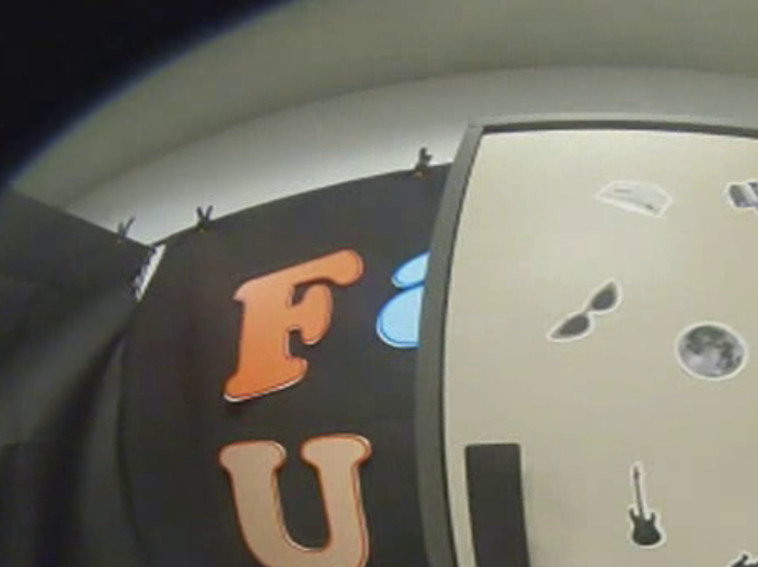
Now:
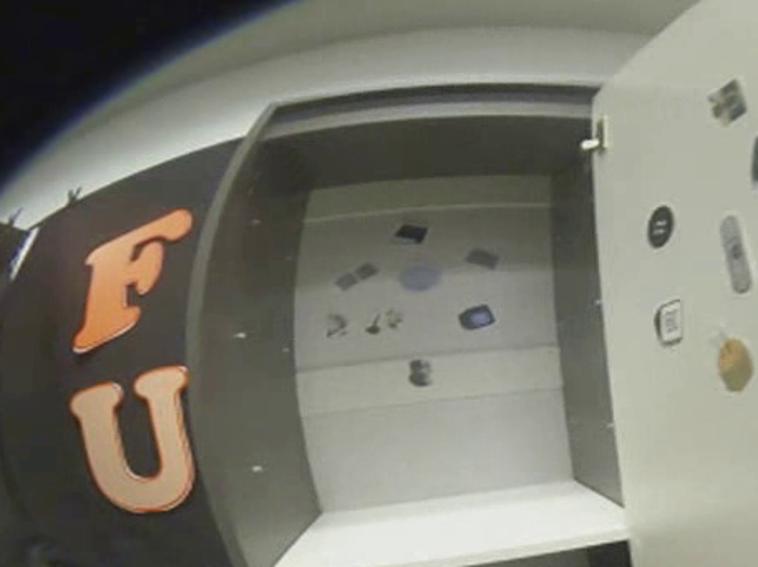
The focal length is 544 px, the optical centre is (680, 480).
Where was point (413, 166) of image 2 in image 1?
hidden
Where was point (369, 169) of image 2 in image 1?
hidden
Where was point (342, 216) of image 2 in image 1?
hidden
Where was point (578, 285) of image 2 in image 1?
hidden
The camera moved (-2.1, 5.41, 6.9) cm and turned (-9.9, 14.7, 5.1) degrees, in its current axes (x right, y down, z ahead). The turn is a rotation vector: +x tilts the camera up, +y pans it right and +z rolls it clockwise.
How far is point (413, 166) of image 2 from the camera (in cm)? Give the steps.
In image 1: hidden, so can't triangulate
Depth ≈ 55.6 cm
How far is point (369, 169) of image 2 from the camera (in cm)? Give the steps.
In image 1: hidden, so can't triangulate
Depth ≈ 52.4 cm
